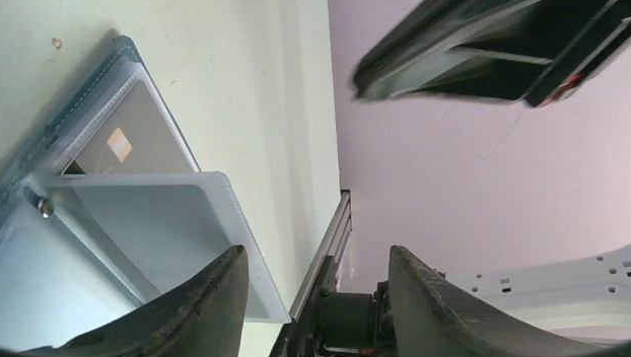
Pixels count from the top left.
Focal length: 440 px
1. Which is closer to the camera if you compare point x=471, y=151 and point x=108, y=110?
Point x=108, y=110
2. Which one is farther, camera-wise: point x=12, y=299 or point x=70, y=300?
Point x=70, y=300
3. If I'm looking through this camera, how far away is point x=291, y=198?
43.2 cm
